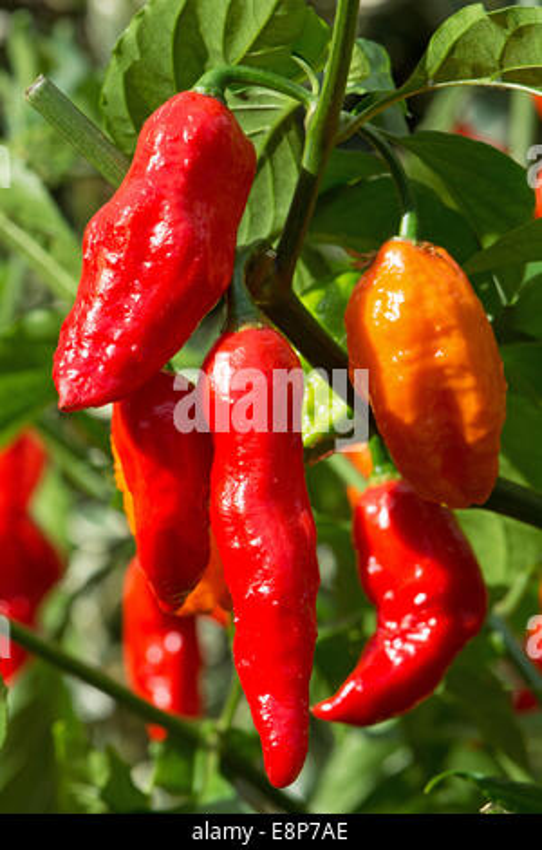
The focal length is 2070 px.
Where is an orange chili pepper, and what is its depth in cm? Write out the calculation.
Position in the image: (430, 371)
Opposite edges: (394, 239), (465, 507)
Size in the image = √((465 - 394)² + (507 - 239)²) = 277 px
Physical size ≈ 5.0 cm
Distance from the camera = focal length · physical size / size in the image = 2070 · 5.0 / 277 = 37.4 cm
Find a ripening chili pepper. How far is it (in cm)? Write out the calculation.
Position in the image: (266, 538)
Opposite edges: (244, 321), (288, 783)
Size in the image = √((288 - 244)² + (783 - 321)²) = 464 px
Physical size ≈ 8.2 cm
Distance from the camera = focal length · physical size / size in the image = 2070 · 8.2 / 464 = 36.6 cm
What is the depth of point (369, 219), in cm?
44.4
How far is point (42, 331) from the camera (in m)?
0.545
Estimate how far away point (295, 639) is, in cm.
36.1
